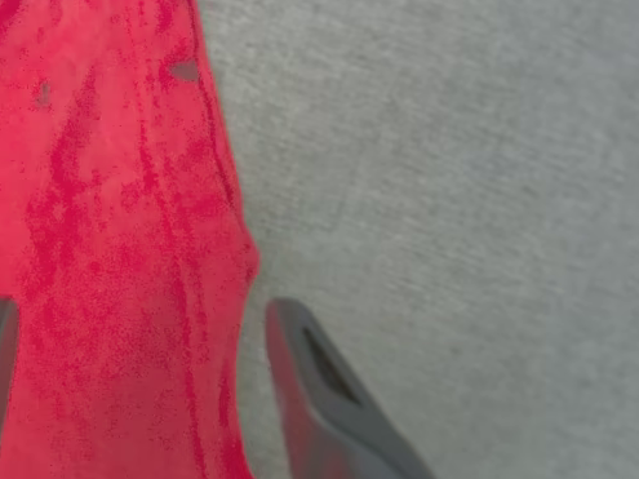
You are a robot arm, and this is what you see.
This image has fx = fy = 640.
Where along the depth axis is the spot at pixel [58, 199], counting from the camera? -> 156 millimeters
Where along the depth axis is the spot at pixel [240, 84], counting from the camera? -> 175 millimeters
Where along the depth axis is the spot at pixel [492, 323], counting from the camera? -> 196 millimeters
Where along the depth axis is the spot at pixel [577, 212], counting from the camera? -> 203 millimeters
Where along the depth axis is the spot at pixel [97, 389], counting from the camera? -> 158 millimeters
